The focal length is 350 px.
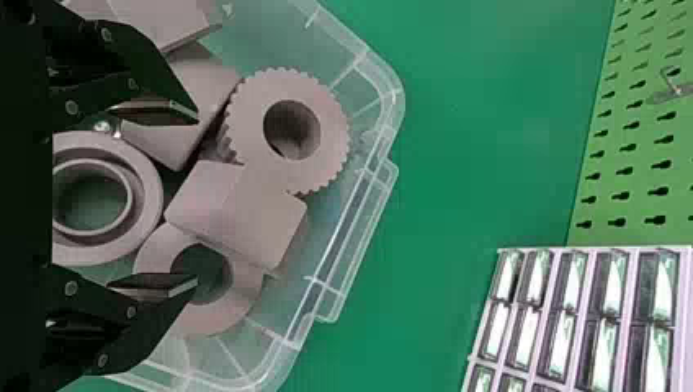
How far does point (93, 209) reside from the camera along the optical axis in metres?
0.29

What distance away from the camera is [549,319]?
41.1cm

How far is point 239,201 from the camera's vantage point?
0.718ft

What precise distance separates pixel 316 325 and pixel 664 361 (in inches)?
12.69

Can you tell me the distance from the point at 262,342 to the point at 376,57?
0.24 metres

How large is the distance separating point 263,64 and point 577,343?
0.43 meters

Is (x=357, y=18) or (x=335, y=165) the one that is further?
(x=357, y=18)

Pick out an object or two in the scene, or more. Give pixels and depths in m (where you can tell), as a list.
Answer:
- gray block [236, 211]: 0.217 m
- toothed gray ring [291, 129]

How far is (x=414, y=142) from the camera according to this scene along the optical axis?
48.7 cm

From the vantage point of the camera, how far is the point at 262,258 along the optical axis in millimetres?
224

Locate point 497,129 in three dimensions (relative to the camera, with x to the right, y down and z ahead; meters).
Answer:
(0.243, -0.113, 0.572)

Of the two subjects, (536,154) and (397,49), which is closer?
(397,49)

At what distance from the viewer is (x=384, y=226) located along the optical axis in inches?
17.56

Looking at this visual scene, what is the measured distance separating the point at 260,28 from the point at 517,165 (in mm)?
463

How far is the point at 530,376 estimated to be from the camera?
0.40m

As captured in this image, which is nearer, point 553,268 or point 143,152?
point 143,152

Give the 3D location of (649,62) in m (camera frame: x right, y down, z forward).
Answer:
(0.579, -0.262, 0.670)

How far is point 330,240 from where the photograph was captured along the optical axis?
25.3 cm
